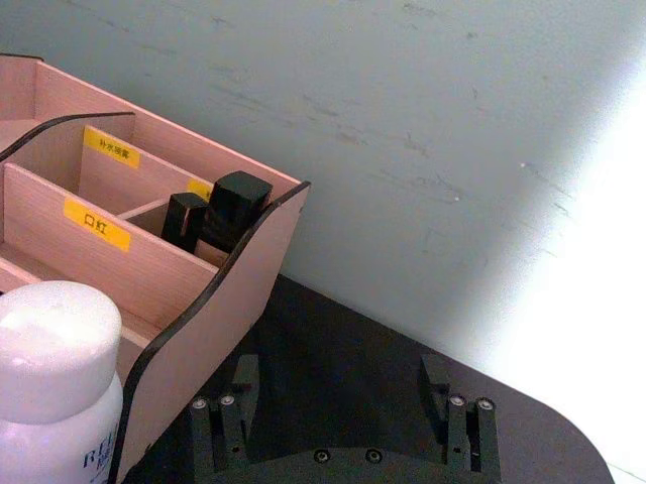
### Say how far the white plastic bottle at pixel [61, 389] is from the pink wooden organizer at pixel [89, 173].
24.7 centimetres

